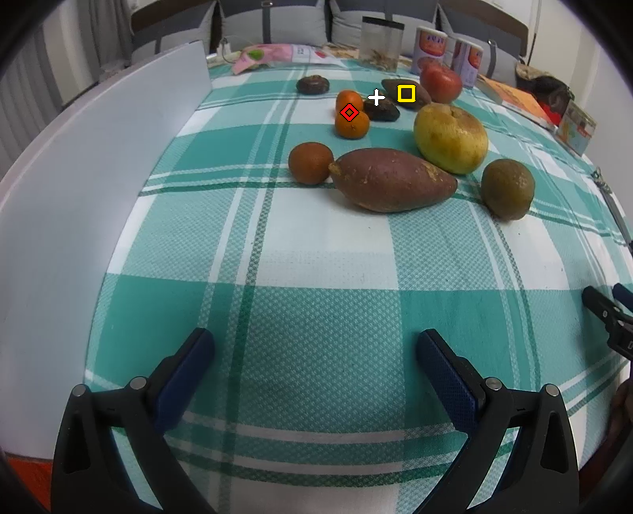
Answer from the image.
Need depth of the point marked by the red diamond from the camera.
18.7 cm.
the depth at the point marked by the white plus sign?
20.9 cm.
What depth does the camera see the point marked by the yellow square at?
23.0 cm.
